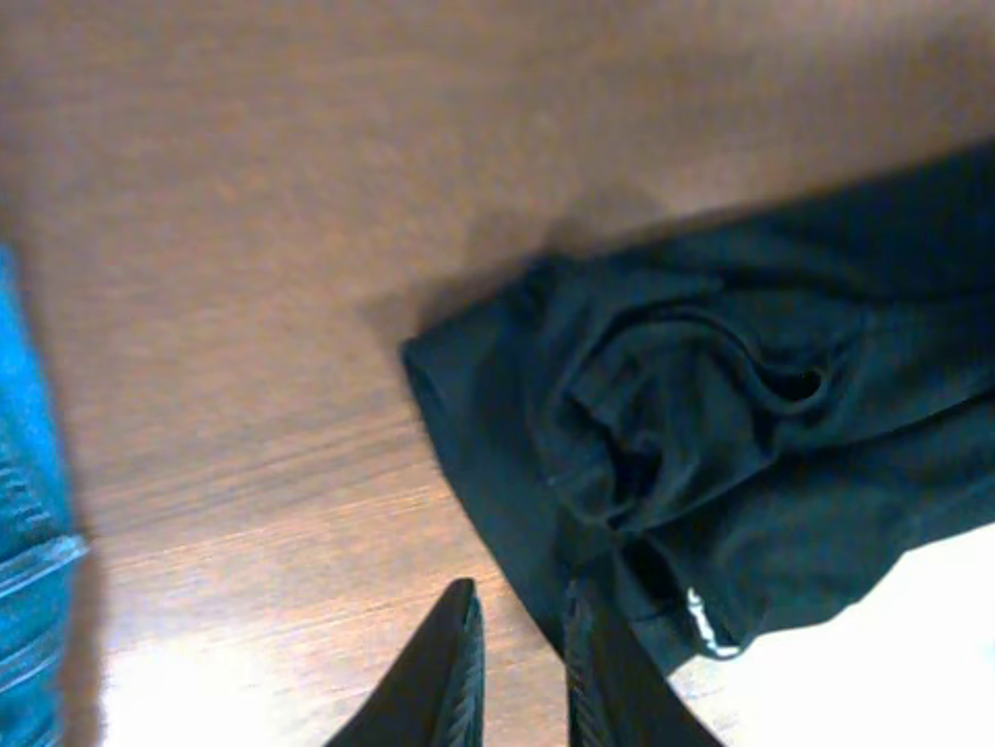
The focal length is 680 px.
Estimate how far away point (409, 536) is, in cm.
33.1
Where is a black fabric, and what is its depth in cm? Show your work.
Location: (747, 403)
Endpoints: (785, 208), (883, 571)
Apparent size = √((883 − 785)² + (571 − 208)²) = 376 px
Physical size ≈ 19.2 cm
Distance = focal length × physical size ÷ apparent size = 680 × 19.2 ÷ 376 = 34.7 cm
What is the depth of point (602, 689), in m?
0.068
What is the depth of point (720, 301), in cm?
32.6
